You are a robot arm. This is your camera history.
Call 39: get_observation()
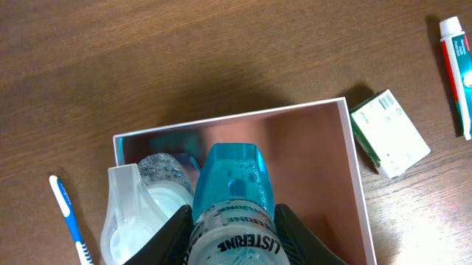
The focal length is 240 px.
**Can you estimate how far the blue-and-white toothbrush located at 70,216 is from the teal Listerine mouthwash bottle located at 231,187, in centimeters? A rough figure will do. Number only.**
26

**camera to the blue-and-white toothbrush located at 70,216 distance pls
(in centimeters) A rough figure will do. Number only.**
27

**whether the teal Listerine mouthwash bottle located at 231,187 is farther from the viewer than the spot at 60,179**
No

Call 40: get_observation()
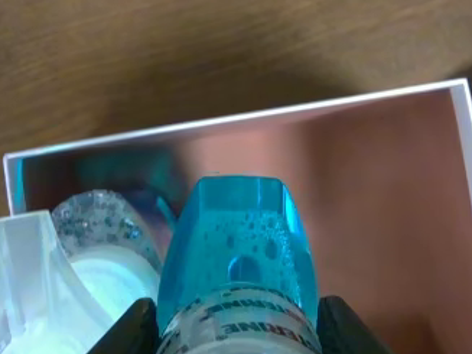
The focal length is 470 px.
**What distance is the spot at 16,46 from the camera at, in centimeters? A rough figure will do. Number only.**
28

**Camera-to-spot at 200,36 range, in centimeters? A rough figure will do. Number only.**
28

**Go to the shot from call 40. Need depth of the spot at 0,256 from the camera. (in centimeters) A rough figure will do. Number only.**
11

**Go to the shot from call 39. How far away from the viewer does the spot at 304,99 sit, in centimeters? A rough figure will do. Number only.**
29

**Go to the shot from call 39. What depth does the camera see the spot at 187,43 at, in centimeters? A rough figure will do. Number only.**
29

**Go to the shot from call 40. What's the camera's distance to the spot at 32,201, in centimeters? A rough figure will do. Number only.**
20

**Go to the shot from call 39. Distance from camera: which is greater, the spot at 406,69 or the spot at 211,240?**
spot at 406,69

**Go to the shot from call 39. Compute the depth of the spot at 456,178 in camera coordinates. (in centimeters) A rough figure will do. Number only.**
29

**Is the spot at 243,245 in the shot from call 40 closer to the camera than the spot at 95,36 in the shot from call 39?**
Yes

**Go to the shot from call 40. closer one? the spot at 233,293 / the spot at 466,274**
spot at 233,293

